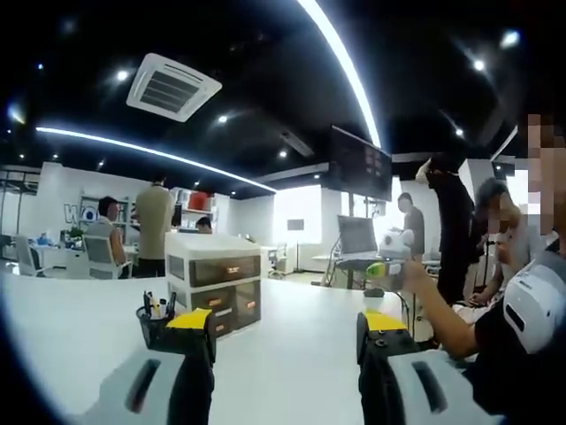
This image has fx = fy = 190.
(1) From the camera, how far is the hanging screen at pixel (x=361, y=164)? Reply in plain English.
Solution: In this image, the depth of the hanging screen at pixel (x=361, y=164) is roughly 3.2 ft.
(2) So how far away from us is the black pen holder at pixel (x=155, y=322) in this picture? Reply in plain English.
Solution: In camera coordinates, the black pen holder at pixel (x=155, y=322) has a depth of 0.8 ft.
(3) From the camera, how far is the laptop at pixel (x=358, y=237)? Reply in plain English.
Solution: The camera is separated from the laptop at pixel (x=358, y=237) by 3.3 ft.
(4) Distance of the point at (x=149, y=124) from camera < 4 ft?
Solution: No.
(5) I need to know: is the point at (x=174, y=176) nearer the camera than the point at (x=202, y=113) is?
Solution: No.
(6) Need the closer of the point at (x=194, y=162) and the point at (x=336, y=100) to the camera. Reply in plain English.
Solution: Between the point at (x=194, y=162) and the point at (x=336, y=100), the lens is nearest to the point at (x=336, y=100).
